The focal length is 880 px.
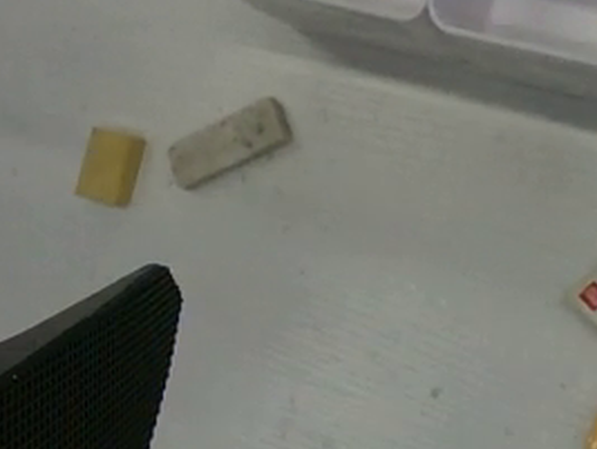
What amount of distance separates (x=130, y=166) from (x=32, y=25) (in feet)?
0.320

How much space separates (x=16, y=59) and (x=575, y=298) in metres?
0.294

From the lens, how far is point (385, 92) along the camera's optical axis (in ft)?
1.204

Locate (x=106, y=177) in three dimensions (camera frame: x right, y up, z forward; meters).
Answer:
(-0.084, 0.022, 0.408)

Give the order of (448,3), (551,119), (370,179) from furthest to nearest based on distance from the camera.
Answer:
(370,179)
(551,119)
(448,3)

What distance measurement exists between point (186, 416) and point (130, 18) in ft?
0.602

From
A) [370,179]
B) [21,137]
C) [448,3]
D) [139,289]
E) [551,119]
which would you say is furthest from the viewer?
[21,137]

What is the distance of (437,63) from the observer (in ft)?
1.174

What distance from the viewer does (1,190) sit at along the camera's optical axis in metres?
0.446

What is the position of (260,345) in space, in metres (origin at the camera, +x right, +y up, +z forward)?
(-0.015, -0.050, 0.383)

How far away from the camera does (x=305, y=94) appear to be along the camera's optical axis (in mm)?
383

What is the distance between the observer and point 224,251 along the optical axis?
393 mm

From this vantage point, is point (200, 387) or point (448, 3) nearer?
point (448, 3)

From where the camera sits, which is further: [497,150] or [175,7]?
[175,7]

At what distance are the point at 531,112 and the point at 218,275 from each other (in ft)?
0.498

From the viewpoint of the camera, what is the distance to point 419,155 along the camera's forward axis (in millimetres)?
359

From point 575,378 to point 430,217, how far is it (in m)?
0.085

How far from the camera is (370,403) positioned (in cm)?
36.0

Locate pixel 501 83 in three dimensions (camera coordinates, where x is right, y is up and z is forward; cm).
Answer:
(8.2, 5.7, 34.6)

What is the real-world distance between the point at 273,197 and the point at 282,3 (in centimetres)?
9.1

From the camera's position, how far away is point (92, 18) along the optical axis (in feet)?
1.418

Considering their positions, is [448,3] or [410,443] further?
[410,443]

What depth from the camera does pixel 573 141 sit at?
33.3cm
